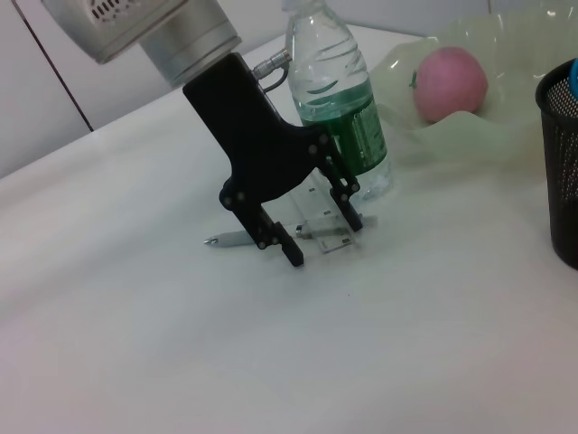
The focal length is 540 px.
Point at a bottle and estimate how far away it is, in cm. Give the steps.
Pixel: (330, 85)
Edge pixels: (297, 107), (371, 89)
Size in pixels = sqrt((371 - 297)**2 + (107 - 89)**2) = 76 px
Actual size ~ 5.7 cm
Depth = focal length * actual size / size in pixels = 540 * 5.7 / 76 = 40.5 cm
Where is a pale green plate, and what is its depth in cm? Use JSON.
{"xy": [518, 45], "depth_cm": 52.5}
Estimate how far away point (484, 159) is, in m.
0.440
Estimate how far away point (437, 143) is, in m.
0.433
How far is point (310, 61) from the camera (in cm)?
39.3
